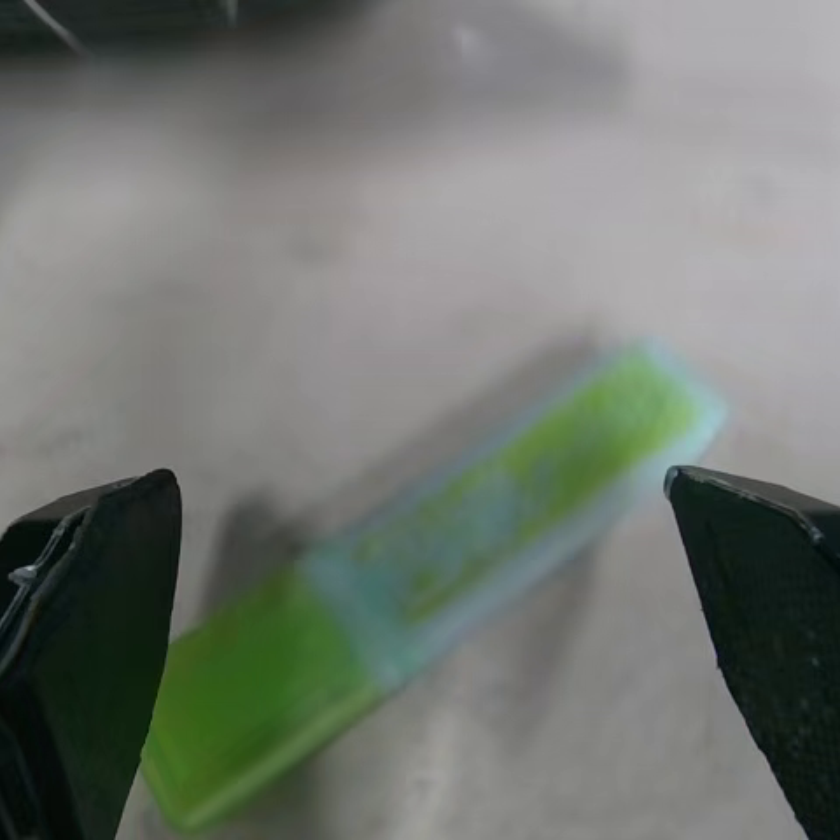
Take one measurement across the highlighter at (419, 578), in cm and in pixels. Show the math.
Real size ~ 2.2 cm
Opposite edges: (373, 517), (458, 630)
Size in the image = sqrt((458 - 373)**2 + (630 - 517)**2) = 141 px
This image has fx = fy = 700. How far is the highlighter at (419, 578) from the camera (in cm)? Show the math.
Depth = focal length * real size / size in the image = 700 * 2.2 / 141 = 10.9 cm
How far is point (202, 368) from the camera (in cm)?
13.9
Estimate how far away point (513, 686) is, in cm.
10.8
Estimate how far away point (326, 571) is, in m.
0.11
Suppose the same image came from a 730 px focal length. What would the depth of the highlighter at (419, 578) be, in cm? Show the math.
Depth = focal length * real size / size in the image = 730 * 2.2 / 141 = 11.4 cm
